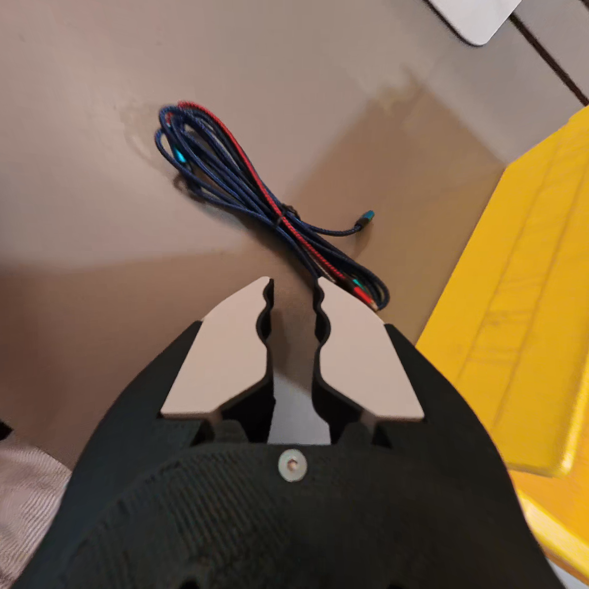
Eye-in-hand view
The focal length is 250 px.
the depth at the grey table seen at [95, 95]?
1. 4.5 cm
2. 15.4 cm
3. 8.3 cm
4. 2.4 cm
2
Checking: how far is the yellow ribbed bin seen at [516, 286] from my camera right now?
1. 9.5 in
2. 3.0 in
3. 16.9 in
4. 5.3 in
4
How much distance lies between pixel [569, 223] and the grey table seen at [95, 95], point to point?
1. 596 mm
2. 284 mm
2
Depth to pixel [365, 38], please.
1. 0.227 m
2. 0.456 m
1
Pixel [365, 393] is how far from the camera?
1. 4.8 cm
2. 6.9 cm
2
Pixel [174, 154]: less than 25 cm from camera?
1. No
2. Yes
2
